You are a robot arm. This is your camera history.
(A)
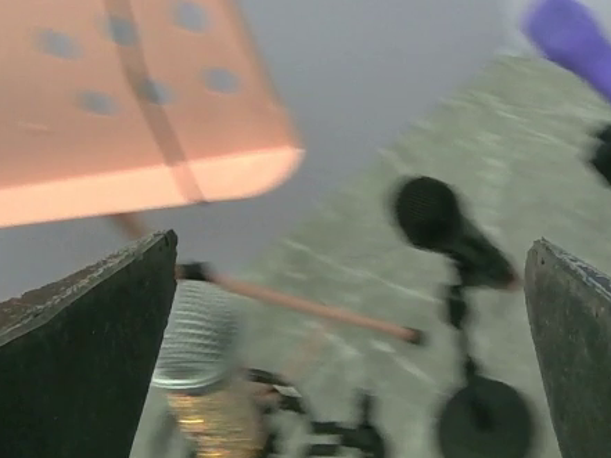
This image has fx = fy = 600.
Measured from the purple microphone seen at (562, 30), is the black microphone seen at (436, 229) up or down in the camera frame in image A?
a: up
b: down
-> b: down
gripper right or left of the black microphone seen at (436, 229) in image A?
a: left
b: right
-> a: left
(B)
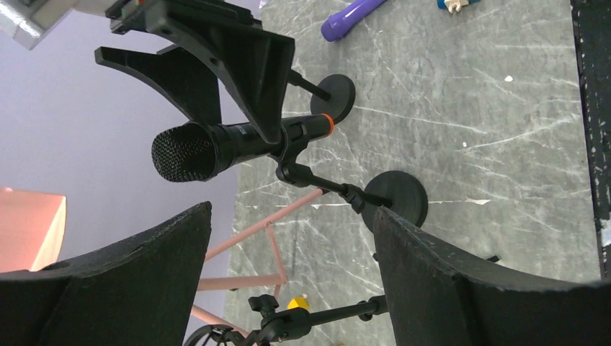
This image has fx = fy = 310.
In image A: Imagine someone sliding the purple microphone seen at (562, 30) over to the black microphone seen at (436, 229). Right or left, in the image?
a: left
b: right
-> a: left
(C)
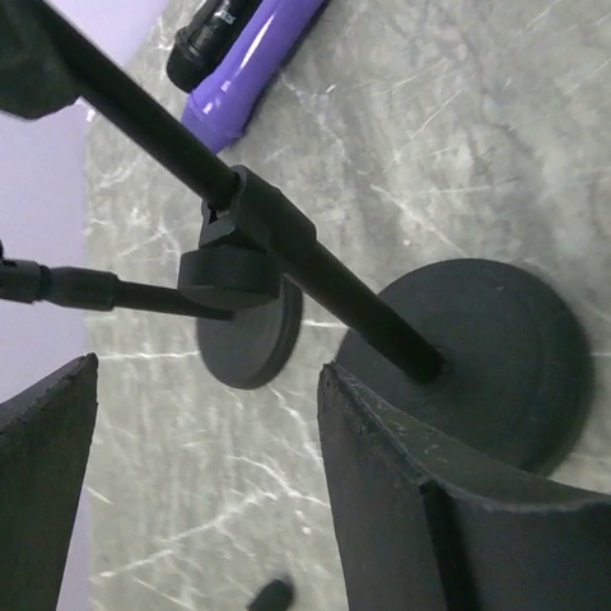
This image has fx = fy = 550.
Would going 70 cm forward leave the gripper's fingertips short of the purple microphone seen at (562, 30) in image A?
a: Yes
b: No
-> b: No
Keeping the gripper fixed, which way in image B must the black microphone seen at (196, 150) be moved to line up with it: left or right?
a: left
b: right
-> b: right
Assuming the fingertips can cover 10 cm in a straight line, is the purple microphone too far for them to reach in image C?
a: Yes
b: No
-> a: Yes
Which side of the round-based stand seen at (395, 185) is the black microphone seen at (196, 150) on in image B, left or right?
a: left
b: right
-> a: left
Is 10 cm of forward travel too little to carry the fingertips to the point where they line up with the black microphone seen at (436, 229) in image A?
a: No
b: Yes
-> b: Yes
